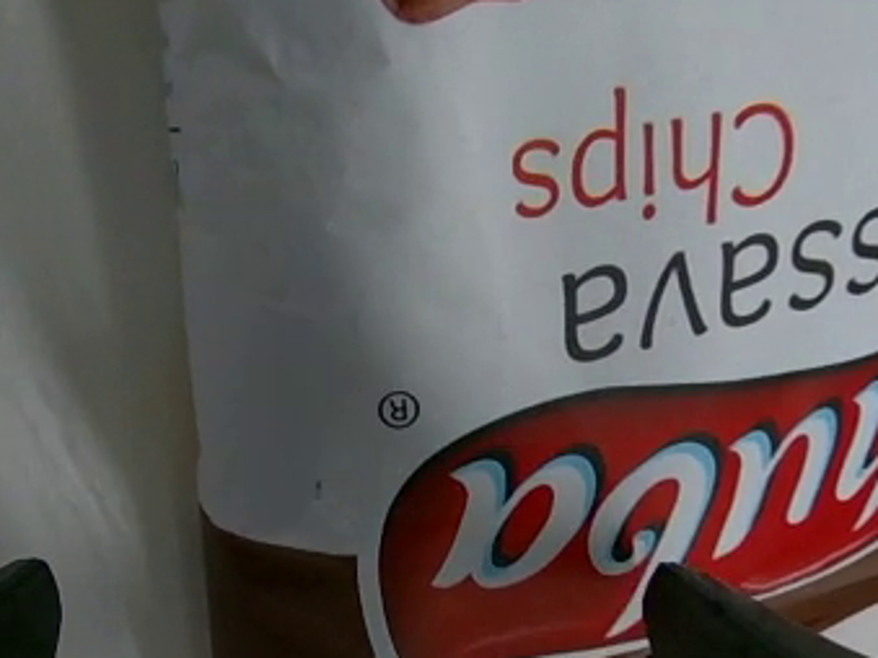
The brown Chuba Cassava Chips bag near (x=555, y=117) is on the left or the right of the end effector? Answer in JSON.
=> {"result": "right"}
